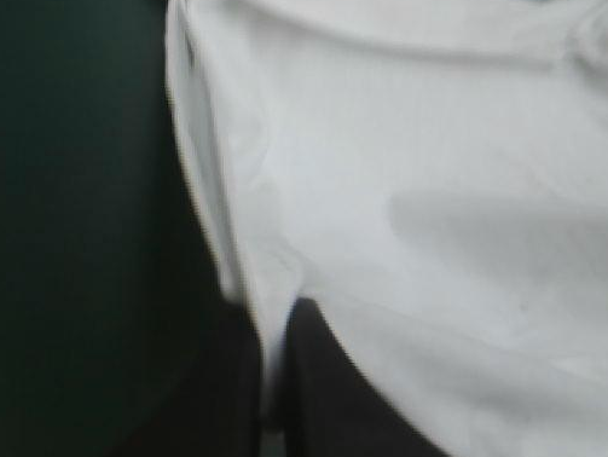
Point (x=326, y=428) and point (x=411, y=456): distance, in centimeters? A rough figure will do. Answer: roughly 1 cm
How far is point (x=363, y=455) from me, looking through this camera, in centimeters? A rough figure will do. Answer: roughly 7 cm
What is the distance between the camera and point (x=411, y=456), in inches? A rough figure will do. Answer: roughly 3 in
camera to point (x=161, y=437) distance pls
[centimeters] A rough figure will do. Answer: roughly 7 cm
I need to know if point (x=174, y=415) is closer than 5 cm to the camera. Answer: no
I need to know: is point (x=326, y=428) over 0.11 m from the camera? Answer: no
